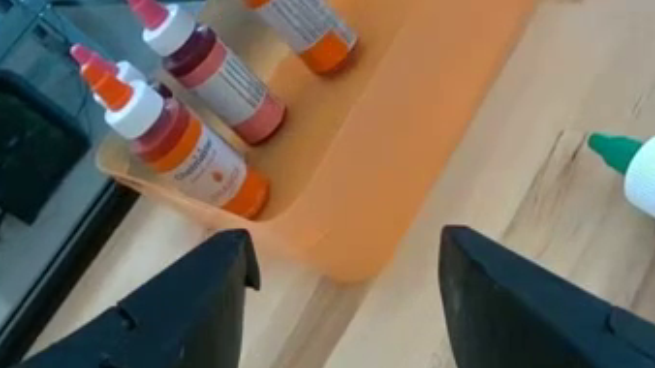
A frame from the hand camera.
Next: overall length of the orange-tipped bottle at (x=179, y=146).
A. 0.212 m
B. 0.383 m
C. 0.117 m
C

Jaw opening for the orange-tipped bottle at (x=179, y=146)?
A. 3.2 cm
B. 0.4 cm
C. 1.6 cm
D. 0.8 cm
A

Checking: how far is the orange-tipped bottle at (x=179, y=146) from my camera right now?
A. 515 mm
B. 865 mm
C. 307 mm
C

